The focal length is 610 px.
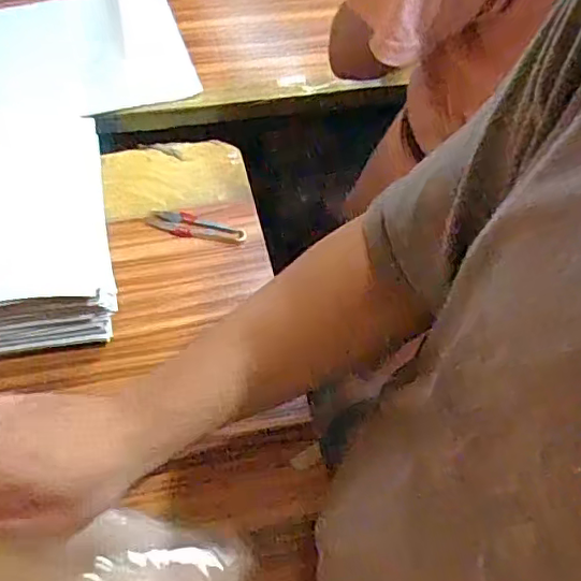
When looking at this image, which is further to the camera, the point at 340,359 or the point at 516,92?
the point at 340,359

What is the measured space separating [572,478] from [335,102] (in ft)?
2.121

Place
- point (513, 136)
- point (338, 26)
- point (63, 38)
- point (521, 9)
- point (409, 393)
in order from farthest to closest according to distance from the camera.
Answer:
point (63, 38) → point (338, 26) → point (521, 9) → point (409, 393) → point (513, 136)

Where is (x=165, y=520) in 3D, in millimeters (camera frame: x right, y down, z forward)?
(-99, 181, 482)

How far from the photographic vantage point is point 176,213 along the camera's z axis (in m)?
0.640

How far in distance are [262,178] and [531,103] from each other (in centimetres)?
55.7

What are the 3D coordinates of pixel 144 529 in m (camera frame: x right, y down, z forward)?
(-0.114, 0.185, 0.470)

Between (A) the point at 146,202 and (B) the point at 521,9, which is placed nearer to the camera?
(B) the point at 521,9

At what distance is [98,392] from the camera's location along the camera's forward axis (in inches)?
21.07

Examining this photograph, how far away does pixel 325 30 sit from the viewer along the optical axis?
2.706 feet

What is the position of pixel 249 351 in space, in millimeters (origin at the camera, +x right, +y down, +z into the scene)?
(-28, 41, 413)

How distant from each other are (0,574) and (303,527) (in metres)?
0.226

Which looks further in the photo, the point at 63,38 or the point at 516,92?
the point at 63,38

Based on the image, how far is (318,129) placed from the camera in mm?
790

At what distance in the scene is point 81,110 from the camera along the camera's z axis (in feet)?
3.102

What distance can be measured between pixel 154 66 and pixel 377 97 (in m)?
0.366

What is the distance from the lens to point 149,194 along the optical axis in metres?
0.652

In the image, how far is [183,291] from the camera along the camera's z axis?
597mm

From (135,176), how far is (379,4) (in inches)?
12.70

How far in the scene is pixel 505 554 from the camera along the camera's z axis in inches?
10.16

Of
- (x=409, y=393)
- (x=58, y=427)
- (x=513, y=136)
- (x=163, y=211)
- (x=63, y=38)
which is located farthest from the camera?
(x=63, y=38)

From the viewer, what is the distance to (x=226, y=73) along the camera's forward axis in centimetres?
76.1

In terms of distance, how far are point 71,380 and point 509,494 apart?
40.0cm
